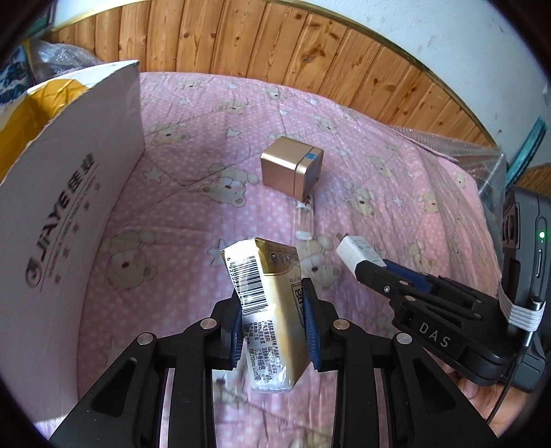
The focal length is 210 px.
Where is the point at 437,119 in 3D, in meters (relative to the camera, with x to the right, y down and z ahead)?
(0.502, -0.330, 0.435)

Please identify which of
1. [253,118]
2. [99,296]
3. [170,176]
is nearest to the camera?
[99,296]

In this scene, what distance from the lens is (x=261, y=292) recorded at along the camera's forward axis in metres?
0.088

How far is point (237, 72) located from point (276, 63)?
0.306 feet

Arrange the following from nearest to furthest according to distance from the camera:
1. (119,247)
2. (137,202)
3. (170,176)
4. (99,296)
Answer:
(99,296), (119,247), (137,202), (170,176)

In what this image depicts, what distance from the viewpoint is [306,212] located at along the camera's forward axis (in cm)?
22.9

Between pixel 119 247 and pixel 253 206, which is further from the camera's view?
pixel 253 206

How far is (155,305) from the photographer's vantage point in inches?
5.61

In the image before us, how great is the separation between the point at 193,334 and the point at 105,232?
16.1cm

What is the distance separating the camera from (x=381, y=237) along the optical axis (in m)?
0.246

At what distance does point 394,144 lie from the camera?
17.00 inches

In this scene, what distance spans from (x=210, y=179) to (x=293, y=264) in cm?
15.5

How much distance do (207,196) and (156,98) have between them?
0.859 ft

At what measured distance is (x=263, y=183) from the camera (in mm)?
238

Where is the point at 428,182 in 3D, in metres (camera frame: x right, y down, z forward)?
(0.318, -0.093, 0.341)

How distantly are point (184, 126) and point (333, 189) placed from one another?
8.97 inches

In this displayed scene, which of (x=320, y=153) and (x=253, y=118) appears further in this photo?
(x=253, y=118)

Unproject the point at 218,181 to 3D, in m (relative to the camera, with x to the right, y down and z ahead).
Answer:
(-0.059, -0.052, 0.224)

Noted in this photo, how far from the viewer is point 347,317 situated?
0.587 ft

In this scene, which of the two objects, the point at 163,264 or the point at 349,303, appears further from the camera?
the point at 349,303

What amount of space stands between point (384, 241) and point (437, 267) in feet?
0.333

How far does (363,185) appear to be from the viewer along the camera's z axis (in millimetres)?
293

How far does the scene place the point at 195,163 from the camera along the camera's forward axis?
228 mm
